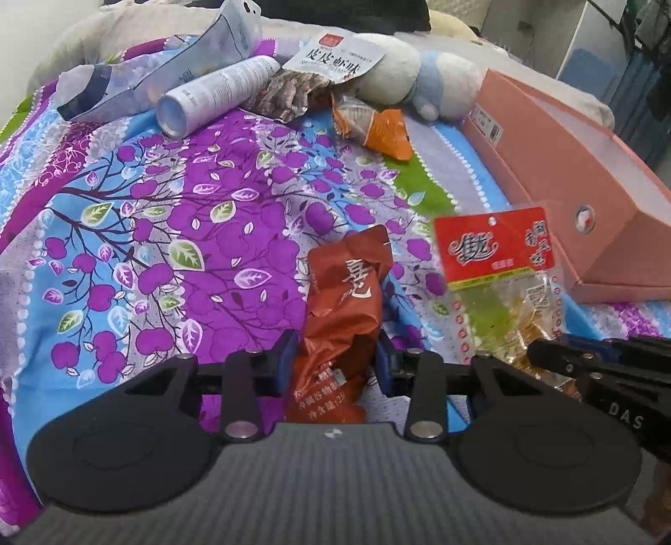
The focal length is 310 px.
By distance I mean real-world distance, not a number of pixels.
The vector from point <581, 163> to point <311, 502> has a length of 30.4cm.
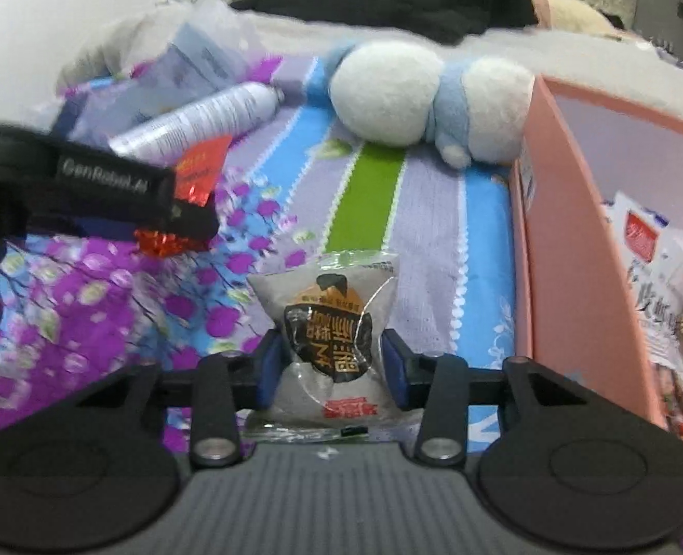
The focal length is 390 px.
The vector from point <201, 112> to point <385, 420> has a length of 37.4cm.
